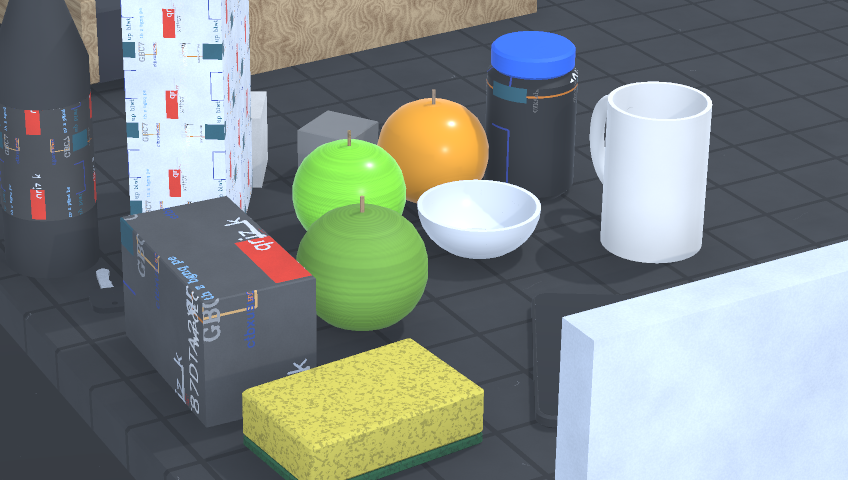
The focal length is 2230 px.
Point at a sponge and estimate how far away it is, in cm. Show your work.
Position in the image: (363, 415)
Edge pixels: (253, 452), (474, 383)
Span in the image = √((474 - 253)² + (452 - 383)²) = 232 px
Actual span ≈ 12.7 cm
Depth = focal length · actual span / span in the image = 2230 · 12.7 / 232 = 122.1 cm
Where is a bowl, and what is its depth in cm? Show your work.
Position in the image: (478, 217)
Edge pixels: (420, 219), (538, 219)
Span in the image = 538 - 420 = 118 px
Actual span ≈ 7.6 cm
Depth = focal length · actual span / span in the image = 2230 · 7.6 / 118 = 143.6 cm
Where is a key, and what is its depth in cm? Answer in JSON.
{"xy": [106, 295], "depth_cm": 138.5}
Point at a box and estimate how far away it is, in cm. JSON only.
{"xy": [215, 304], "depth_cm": 121.9}
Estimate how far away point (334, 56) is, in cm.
177.1
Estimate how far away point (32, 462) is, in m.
2.91
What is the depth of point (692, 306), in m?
0.80
